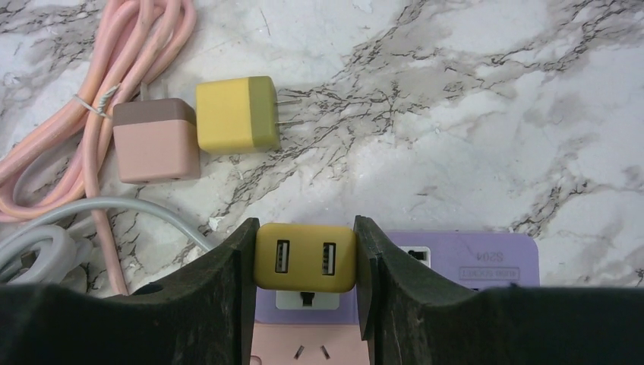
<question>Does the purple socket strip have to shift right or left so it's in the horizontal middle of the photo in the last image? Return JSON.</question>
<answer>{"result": "left"}</answer>
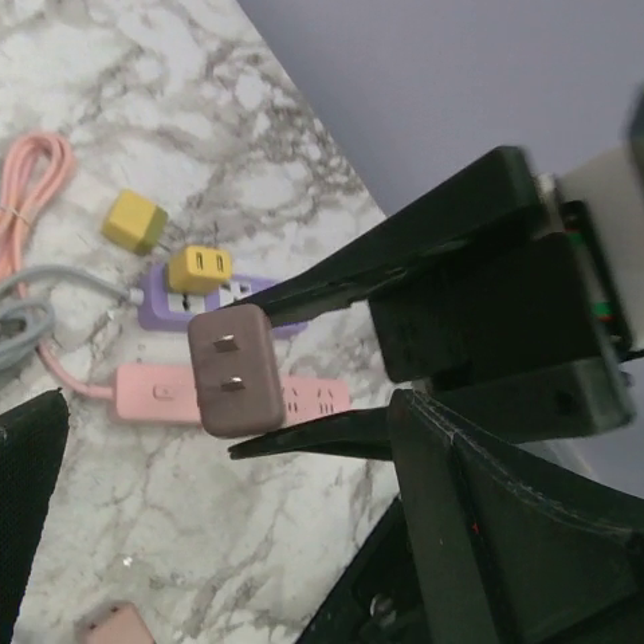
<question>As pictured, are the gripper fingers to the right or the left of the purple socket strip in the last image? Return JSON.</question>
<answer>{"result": "right"}</answer>
